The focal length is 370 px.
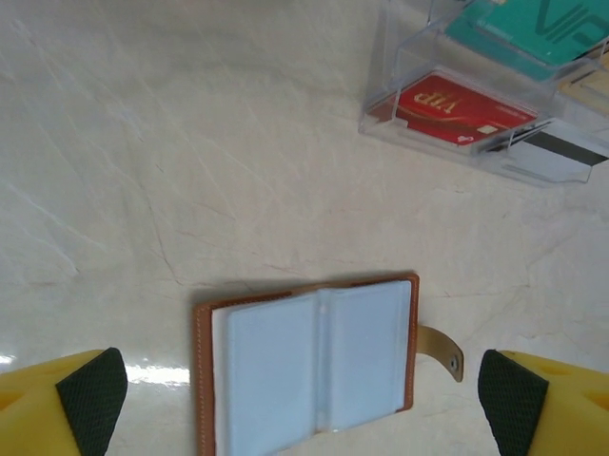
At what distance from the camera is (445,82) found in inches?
7.32

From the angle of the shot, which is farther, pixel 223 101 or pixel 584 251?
pixel 584 251

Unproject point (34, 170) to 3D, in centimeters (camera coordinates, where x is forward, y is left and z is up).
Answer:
(16.3, 11.7, 2.6)

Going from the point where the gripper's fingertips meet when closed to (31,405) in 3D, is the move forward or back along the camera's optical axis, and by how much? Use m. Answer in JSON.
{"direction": "back", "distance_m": 0.030}

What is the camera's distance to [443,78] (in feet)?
0.60

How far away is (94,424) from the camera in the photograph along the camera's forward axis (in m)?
0.08

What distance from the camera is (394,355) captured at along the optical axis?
25.7 cm

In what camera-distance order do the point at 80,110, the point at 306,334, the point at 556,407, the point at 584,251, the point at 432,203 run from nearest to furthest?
the point at 556,407 < the point at 80,110 < the point at 306,334 < the point at 432,203 < the point at 584,251

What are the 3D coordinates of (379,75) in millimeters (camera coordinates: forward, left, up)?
(230, -50, 95)

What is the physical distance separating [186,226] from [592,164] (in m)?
0.28

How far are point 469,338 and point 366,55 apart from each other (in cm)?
23.3

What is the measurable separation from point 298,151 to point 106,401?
0.16 m

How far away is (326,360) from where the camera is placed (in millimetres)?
233

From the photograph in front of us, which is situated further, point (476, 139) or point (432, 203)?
point (432, 203)

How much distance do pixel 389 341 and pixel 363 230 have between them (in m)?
0.08

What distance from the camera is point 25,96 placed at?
158 millimetres

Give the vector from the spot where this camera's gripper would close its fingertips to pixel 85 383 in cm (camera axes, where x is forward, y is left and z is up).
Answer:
(-1.6, 4.5, 0.3)

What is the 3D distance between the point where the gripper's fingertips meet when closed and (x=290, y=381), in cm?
14.3

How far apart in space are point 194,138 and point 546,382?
0.17 metres

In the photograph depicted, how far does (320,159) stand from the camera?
0.22 m

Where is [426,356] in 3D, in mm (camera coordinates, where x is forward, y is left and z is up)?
(286, -98, -98)

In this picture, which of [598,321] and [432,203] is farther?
[598,321]

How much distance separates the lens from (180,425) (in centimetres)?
21.0

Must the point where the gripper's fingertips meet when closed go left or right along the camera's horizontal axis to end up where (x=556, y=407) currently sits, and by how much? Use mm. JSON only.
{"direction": "right", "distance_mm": 45}

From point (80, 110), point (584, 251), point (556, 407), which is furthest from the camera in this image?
point (584, 251)

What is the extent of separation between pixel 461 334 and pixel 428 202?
4.60 inches

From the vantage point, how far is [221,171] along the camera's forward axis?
19.9 cm
